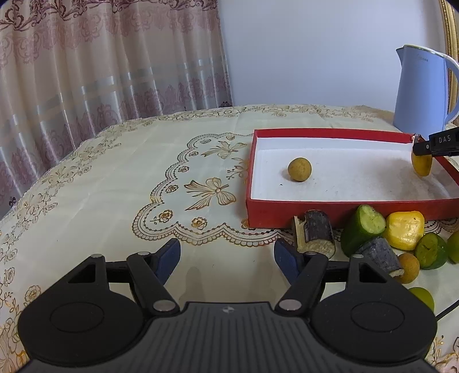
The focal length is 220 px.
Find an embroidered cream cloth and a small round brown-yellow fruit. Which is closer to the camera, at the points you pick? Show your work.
Embroidered cream cloth: pixel (145, 183), depth: about 30.2 cm
Small round brown-yellow fruit: pixel (300, 169), depth: about 24.3 cm
Compare the depths: 24.3 < 30.2
Closer to the camera: small round brown-yellow fruit
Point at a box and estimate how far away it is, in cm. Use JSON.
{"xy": [357, 166], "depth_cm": 26.9}
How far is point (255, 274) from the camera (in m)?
0.164
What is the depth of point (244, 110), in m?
0.553
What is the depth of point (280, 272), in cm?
16.2
